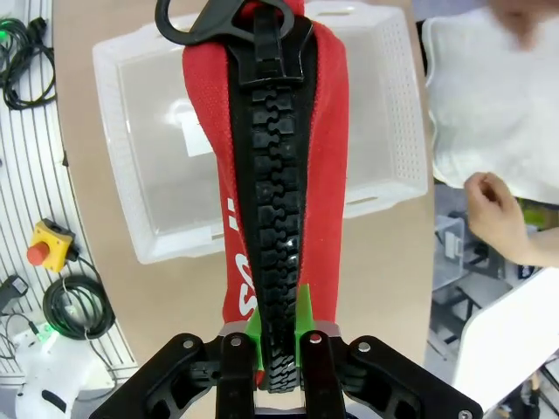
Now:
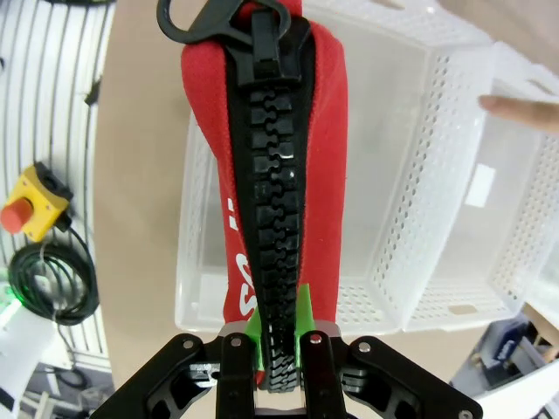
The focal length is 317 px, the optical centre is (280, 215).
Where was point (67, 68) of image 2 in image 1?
[45, 149]
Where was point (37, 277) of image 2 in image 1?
[66, 308]
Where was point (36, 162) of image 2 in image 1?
[43, 219]
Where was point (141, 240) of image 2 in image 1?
[116, 228]
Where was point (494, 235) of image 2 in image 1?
[378, 137]
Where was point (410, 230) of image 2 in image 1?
hidden
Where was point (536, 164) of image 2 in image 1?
[386, 68]
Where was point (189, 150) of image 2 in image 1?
[111, 150]
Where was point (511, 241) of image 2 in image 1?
[398, 136]
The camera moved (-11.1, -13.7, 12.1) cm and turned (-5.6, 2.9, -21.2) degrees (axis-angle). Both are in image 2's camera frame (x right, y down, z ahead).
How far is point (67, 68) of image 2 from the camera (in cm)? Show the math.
Same point in image 1: (45, 149)
Lens distortion: too large to triangulate
Depth ≈ 31.0 cm
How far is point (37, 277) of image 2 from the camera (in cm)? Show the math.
Same point in image 1: (66, 308)
Lens distortion: too large to triangulate
Depth ≈ 39.9 cm
